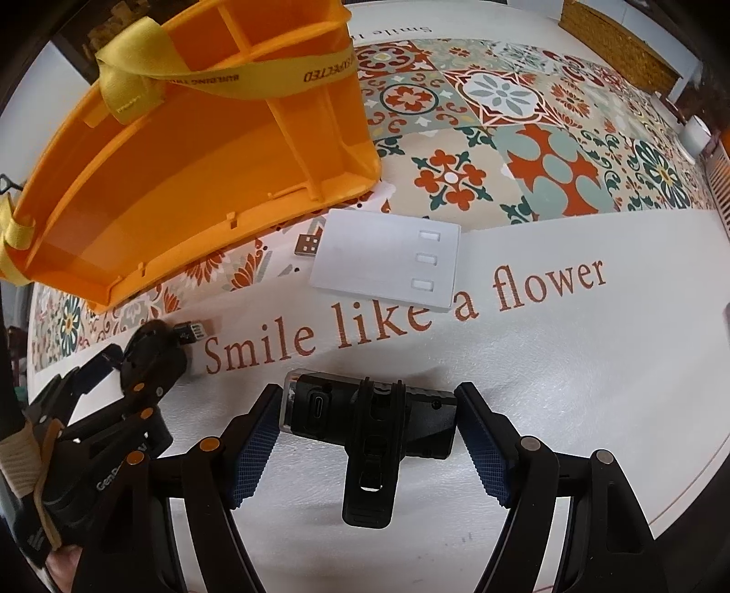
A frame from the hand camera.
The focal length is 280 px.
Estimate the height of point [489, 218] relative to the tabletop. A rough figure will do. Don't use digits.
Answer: Zero centimetres
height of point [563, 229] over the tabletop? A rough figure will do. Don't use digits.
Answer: Zero centimetres
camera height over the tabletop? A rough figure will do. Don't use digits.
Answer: Fifteen centimetres
